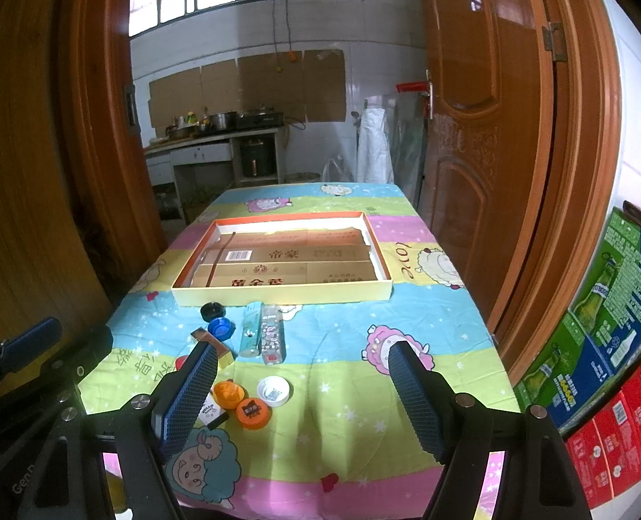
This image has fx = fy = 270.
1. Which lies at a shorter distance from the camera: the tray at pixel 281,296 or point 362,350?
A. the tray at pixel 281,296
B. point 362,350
B
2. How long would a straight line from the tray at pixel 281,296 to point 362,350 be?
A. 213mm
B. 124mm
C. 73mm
B
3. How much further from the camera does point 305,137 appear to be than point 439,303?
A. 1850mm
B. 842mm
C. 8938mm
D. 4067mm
A
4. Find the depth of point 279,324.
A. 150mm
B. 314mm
B
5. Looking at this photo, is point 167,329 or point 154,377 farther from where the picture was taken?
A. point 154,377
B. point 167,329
B
